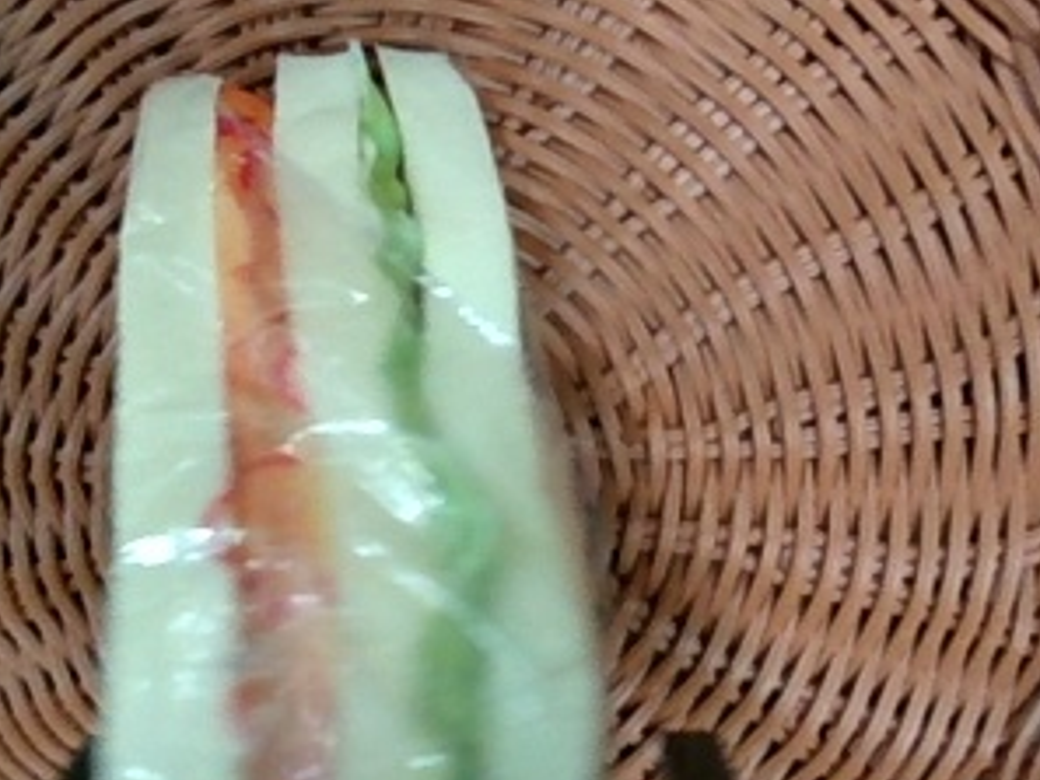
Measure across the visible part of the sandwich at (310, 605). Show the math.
Physical size ≈ 5.7 cm
Opposite edges: (106, 605), (586, 605)
Size in the image = 586 - 106 = 480 px
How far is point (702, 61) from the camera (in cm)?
20.5
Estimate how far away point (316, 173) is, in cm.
18.7
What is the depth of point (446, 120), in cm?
19.5
